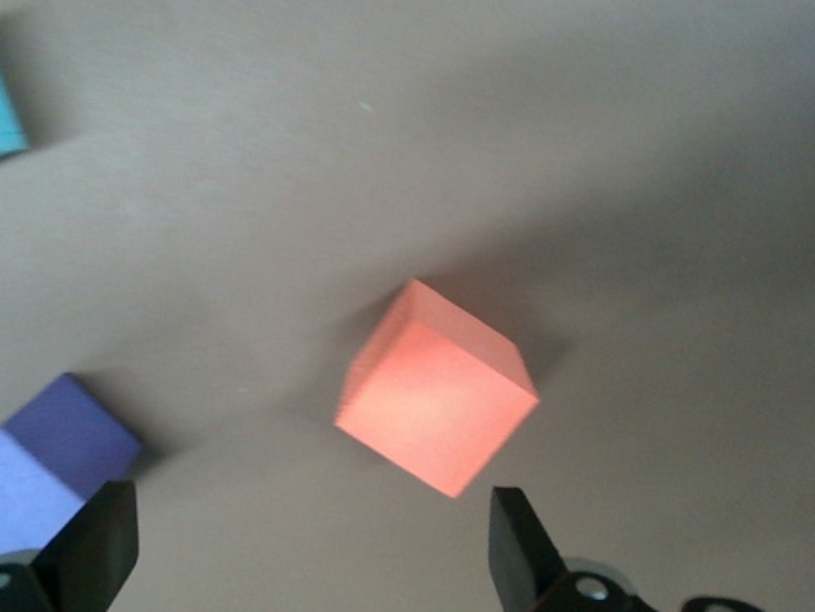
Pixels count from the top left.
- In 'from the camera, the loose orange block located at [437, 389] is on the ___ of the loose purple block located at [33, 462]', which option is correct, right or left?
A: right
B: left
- A
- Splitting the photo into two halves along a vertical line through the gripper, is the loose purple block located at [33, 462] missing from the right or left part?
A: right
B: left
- A
